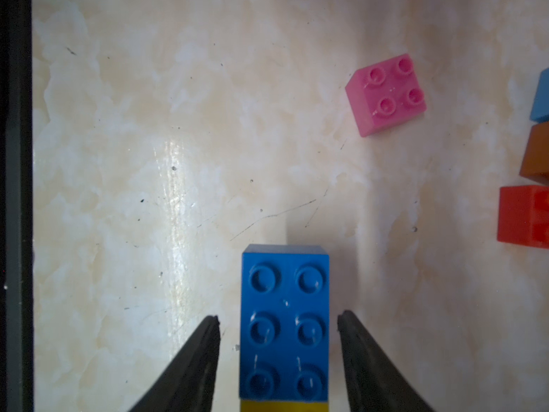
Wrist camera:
**Ignoring left-right and up-down, how far ahead of the fingers along the tool axis is the pink four-stud plastic brick seen at [386, 94], in cm? Tell me briefly.**
Around 7.4 cm to go.

**Check whether the pink four-stud plastic brick seen at [386, 94] lies right of the TCP.**
Yes.

**In the camera's picture, would you move the gripper up or down to point at the pink four-stud plastic brick seen at [386, 94]? Tell me briefly.**
Up in the wrist-cam view.

